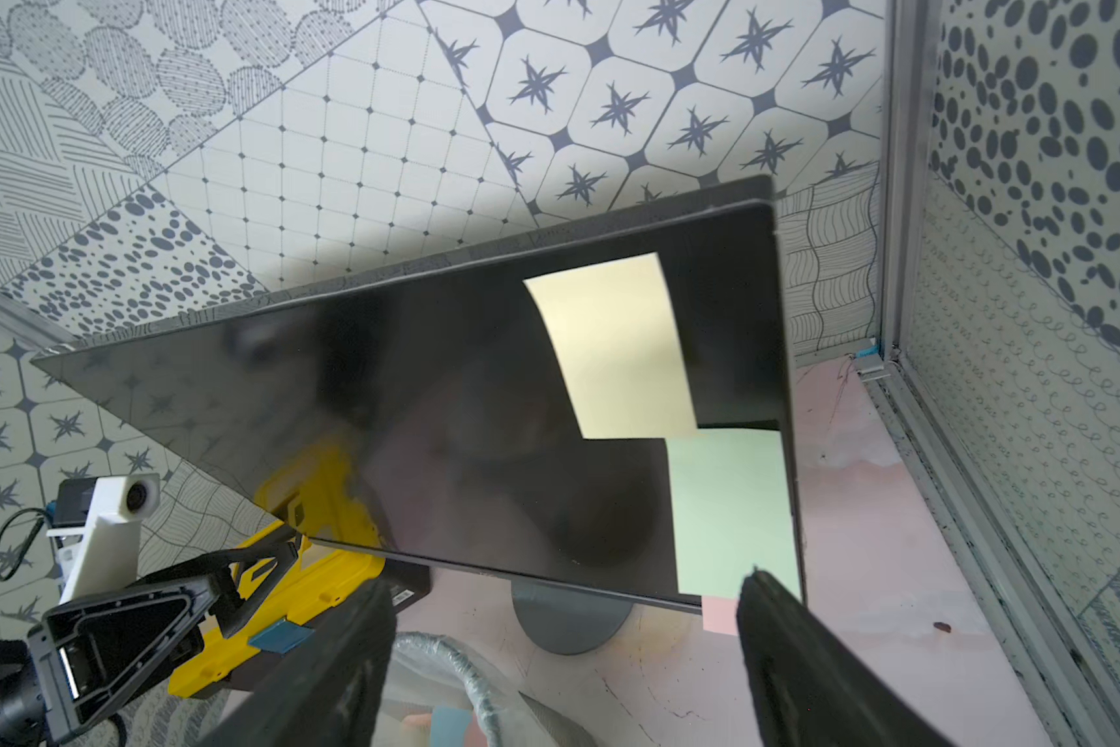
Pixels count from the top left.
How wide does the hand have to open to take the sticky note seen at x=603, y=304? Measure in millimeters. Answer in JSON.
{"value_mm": 51}
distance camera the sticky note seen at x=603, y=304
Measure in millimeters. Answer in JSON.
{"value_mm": 163}
